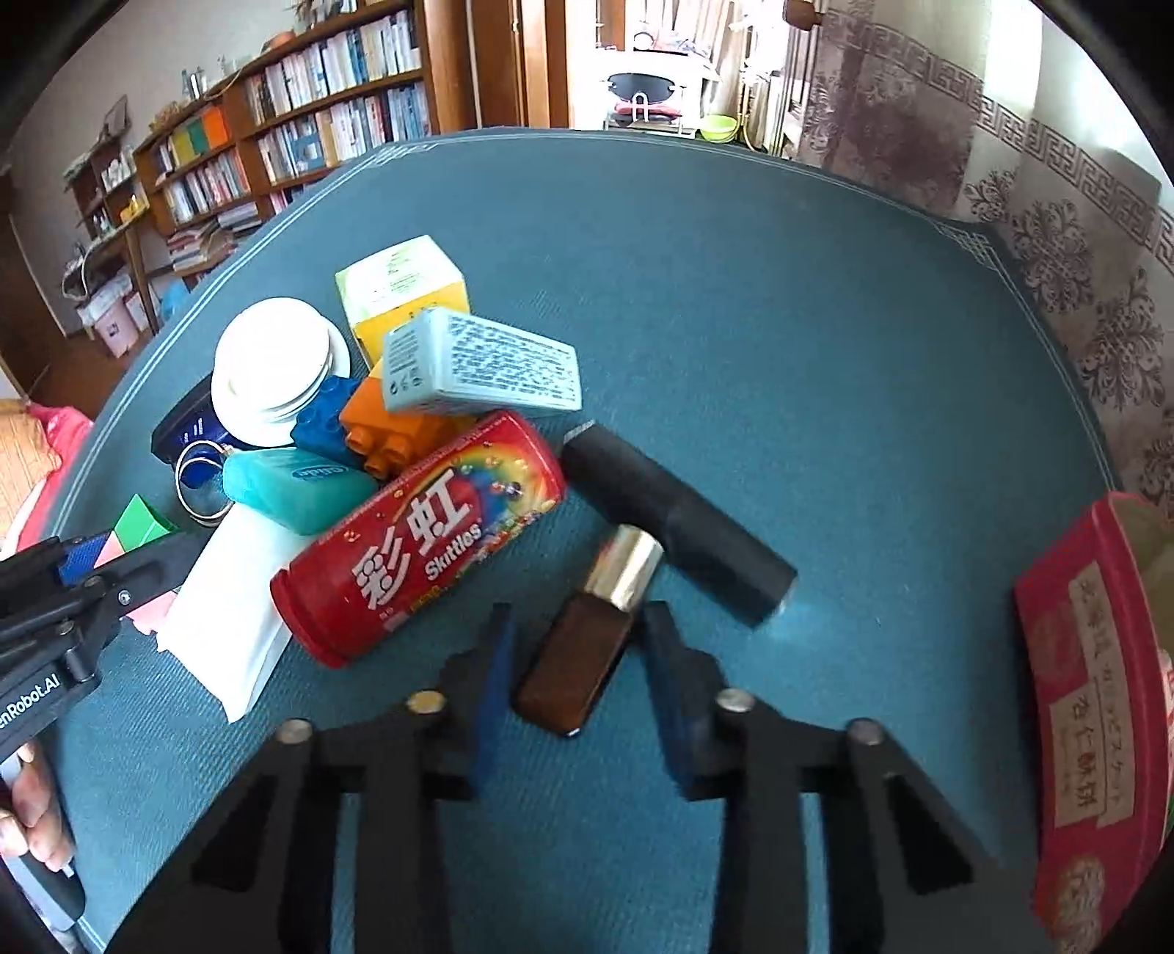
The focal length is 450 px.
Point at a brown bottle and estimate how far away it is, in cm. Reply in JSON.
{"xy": [580, 650], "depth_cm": 10.8}
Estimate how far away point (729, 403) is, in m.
0.162
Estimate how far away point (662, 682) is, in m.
0.091
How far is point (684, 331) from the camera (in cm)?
18.3
